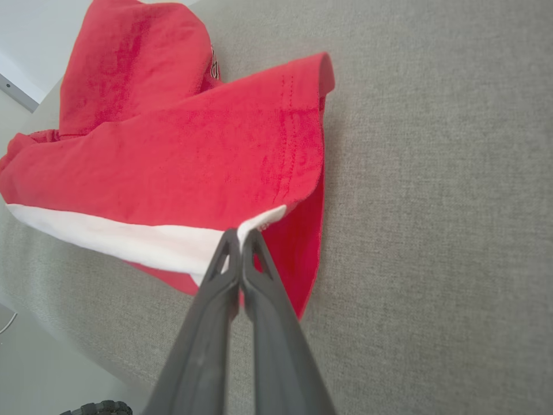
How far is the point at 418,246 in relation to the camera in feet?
0.39

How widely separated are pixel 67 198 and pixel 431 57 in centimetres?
22.5

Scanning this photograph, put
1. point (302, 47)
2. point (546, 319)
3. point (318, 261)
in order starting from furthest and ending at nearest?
1. point (302, 47)
2. point (318, 261)
3. point (546, 319)

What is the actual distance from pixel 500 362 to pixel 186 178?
0.15 metres

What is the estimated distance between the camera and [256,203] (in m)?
0.13

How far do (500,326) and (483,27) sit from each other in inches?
5.87

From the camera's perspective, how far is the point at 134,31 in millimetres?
198

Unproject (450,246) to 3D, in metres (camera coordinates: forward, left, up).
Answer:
(0.115, -0.067, -0.015)

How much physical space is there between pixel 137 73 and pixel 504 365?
256 millimetres

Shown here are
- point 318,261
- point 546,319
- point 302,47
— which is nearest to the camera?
point 546,319

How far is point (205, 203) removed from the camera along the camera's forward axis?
0.14 m

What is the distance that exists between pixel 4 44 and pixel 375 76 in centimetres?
118.7

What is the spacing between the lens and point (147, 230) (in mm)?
146

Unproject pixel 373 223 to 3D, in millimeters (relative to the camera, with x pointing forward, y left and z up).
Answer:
(128, -42, -7)

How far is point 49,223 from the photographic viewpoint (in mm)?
165

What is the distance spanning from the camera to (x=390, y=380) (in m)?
0.10

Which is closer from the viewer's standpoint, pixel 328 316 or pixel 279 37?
pixel 328 316

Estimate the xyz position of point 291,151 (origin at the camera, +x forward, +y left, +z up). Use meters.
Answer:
(0.132, -0.007, 0.026)

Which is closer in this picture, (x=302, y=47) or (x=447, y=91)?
(x=447, y=91)

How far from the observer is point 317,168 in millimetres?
129

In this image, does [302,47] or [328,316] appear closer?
[328,316]

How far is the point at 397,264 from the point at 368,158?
0.05 metres

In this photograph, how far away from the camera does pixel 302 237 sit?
0.434 ft
